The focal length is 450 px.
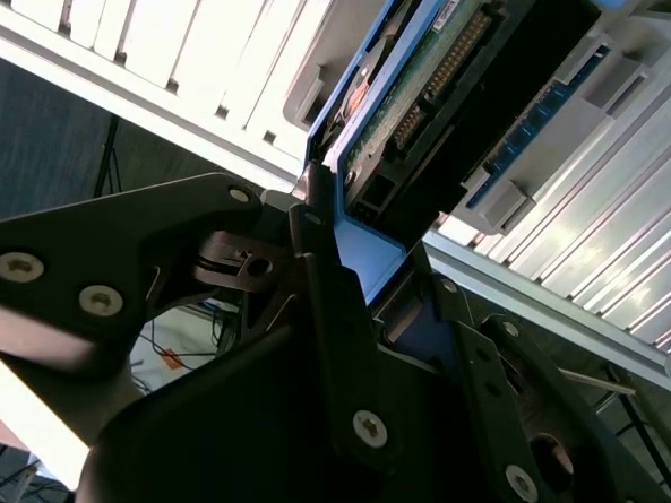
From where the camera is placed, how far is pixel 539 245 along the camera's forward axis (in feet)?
1.301

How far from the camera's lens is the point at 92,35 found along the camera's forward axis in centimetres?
30.3

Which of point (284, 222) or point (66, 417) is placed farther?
point (284, 222)

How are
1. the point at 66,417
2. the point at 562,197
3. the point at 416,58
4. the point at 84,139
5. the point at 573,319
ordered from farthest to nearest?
the point at 84,139, the point at 573,319, the point at 562,197, the point at 416,58, the point at 66,417

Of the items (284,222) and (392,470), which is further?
(284,222)

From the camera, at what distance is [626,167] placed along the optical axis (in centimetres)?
35.7

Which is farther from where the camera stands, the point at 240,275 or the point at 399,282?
the point at 399,282

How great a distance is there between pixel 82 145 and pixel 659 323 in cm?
126.5

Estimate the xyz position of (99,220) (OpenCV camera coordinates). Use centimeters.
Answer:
(-4.3, -0.6, 8.0)

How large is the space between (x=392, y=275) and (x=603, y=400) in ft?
5.681

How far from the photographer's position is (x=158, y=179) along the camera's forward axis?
3.966 ft

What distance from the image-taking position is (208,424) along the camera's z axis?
0.061m

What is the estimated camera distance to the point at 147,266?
8.5 cm

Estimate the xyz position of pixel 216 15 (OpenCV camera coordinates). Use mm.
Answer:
(-80, -160, 297)

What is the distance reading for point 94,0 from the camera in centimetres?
29.1

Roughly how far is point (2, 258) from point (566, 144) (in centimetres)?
36.3

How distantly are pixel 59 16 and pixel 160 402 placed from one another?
340mm

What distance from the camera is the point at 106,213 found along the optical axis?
0.270 feet

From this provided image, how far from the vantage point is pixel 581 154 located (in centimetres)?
35.0

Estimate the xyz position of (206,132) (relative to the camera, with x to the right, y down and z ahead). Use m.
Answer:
(-0.101, -0.093, 0.345)

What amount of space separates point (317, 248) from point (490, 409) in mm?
49

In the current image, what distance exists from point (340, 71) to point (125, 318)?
0.283m

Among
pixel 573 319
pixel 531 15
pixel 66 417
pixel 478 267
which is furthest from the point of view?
pixel 573 319
